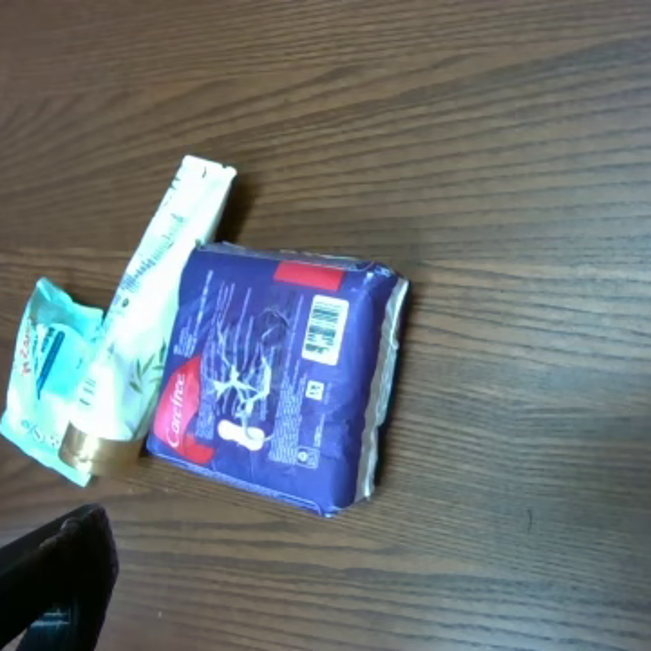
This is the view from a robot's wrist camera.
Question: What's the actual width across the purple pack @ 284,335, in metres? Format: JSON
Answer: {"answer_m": 0.12}

